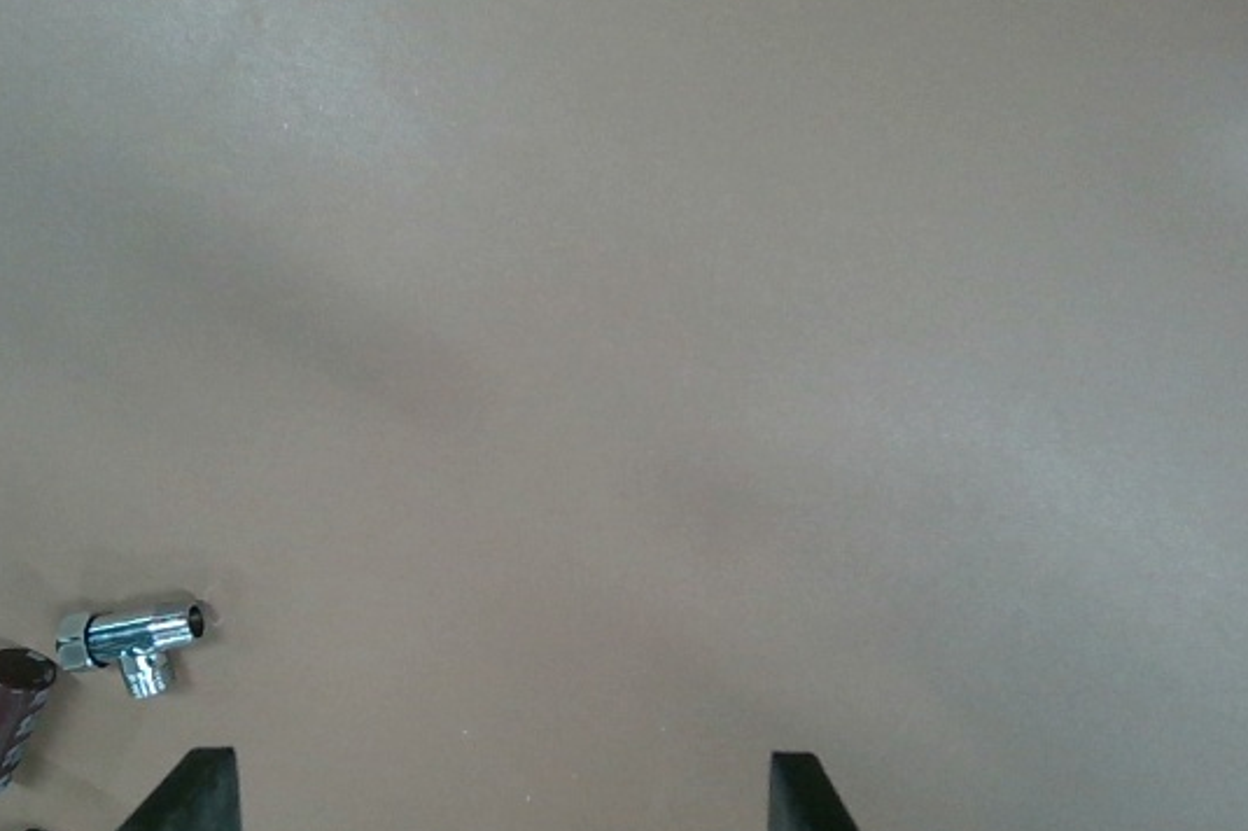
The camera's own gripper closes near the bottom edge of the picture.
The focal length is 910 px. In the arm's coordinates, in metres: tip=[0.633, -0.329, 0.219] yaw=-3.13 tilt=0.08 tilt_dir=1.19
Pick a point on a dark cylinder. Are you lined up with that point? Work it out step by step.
Dark cylinder: at (10, 689)
Where the gripper would land: (552, 522)
Error right in the image ≈ -0.234 m
Error up in the image ≈ -0.068 m
Image right, in the arm's axes = (cos(yaw), sin(yaw)) = (cos(-3.13), sin(-3.13)) = (-1.000, -0.012)
Image up, in the arm's axes = (-sin(yaw), cos(yaw)) = (0.012, -1.000)
Move = error right * image right + error up * image up = -0.234 * (-1.000, -0.012) + (-0.068) * (0.012, -1.000) = (0.233, 0.071) m
Goal = tip + move = (0.633, -0.329) + (0.233, 0.071) = (0.866, -0.258) m
Distance to move = sqrt(0.233^2 + 0.071^2) = 0.244 m
Lined up (within 0.02 m)? 0.244 >= 0.02, so no
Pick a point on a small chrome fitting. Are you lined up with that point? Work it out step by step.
Small chrome fitting: at (136, 638)
Where the gripper would land: (552, 522)
Error right in the image ≈ -0.178 m
Error up in the image ≈ -0.046 m
Image right, in the arm's axes = (cos(yaw), sin(yaw)) = (cos(-3.13), sin(-3.13)) = (-1.000, -0.012)
Image up, in the arm's axes = (-sin(yaw), cos(yaw)) = (0.012, -1.000)
Move = error right * image right + error up * image up = -0.178 * (-1.000, -0.012) + (-0.046) * (0.012, -1.000) = (0.177, 0.048) m
Goal = tip + move = (0.633, -0.329) + (0.177, 0.048) = (0.810, -0.281) m
Distance to move = sqrt(0.177^2 + 0.048^2) = 0.183 m
Lined up (within 0.02 m)? 0.183 >= 0.02, so no
